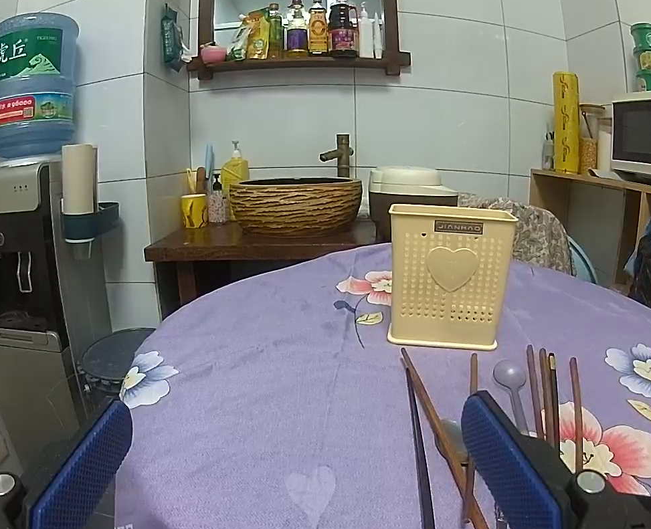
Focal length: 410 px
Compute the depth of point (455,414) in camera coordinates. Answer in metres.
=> About 0.34 m
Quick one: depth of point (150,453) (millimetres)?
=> About 275 mm
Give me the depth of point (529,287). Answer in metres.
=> About 0.64 m
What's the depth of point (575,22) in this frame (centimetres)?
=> About 119 cm
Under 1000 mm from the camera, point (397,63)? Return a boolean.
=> False
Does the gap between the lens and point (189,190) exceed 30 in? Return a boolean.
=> True
